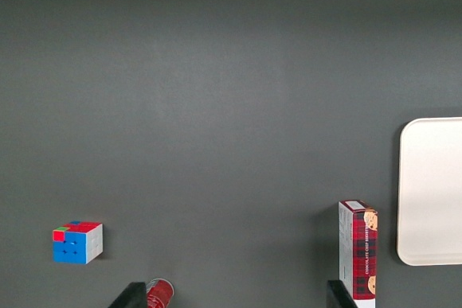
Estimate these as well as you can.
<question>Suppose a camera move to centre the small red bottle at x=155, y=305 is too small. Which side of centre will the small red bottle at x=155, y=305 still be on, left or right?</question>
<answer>Left</answer>
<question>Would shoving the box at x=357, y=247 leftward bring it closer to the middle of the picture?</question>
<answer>Yes</answer>
